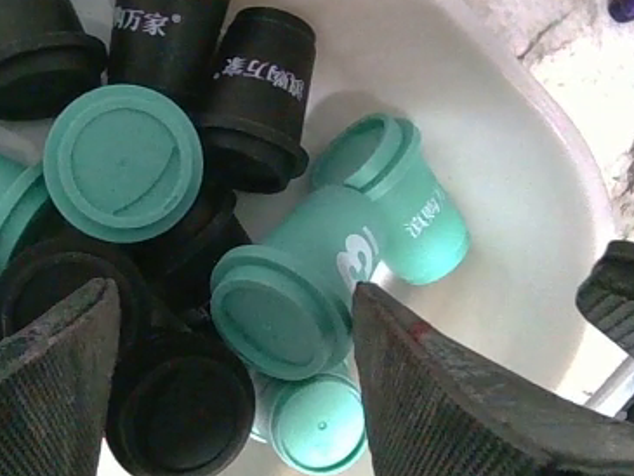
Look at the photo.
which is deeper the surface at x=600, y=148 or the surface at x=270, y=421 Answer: The surface at x=600, y=148
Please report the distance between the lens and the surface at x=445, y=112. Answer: Approx. 18.1 centimetres
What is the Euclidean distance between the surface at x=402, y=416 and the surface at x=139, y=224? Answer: Approx. 7.4 centimetres
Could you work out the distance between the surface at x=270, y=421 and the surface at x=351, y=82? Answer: Approx. 9.8 centimetres
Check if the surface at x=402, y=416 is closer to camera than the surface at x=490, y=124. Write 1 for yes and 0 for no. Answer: 1
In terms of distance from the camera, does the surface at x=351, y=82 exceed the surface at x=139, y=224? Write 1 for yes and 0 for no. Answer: 1
